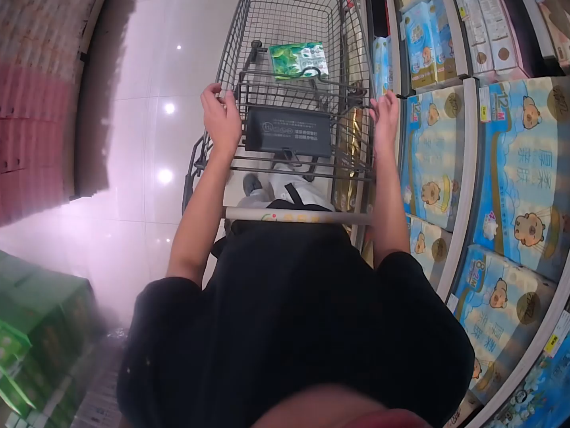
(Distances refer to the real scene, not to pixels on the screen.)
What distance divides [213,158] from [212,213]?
0.351 ft

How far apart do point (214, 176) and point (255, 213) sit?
0.419ft

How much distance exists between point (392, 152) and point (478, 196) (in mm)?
286

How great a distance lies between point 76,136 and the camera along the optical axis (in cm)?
110.9

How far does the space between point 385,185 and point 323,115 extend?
36.8cm

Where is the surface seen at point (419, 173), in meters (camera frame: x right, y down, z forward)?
(0.455, -0.132, 0.730)

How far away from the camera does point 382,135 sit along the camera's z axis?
18.35 inches

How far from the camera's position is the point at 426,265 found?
69.8 centimetres

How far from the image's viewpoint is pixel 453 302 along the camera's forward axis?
524 millimetres

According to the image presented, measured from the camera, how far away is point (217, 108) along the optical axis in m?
0.429

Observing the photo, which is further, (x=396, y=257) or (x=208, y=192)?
(x=208, y=192)

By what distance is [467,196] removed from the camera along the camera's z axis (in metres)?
0.487

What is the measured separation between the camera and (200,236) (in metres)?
0.418

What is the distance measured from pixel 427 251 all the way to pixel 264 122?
656mm

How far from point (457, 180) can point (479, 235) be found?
0.166 meters

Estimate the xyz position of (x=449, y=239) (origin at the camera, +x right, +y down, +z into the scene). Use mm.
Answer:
(488, 79, 606)

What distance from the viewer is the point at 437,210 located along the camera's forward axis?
25.26 inches

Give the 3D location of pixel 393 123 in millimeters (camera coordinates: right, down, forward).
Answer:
(238, -192, 467)

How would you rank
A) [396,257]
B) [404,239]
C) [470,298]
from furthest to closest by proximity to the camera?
[470,298]
[404,239]
[396,257]

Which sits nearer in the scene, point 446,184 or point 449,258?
point 449,258

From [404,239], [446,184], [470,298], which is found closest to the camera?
[404,239]

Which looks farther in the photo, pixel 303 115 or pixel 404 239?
pixel 303 115

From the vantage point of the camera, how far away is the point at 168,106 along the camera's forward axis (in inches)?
129.95
